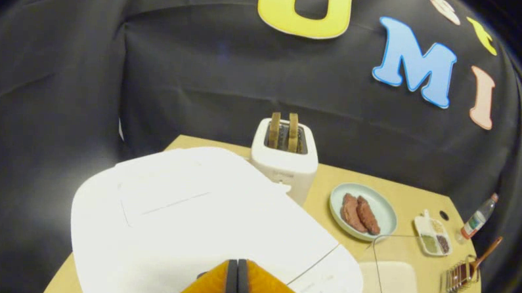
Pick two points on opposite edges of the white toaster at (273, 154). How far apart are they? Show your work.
True span ≈ 14.2 cm
Opposite edges: (251, 146), (316, 170)
Span in pixels = √((316 - 251)² + (170 - 146)²) = 69 px
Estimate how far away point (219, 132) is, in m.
0.787
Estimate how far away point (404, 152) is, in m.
0.624
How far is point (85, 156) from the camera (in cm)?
64.2
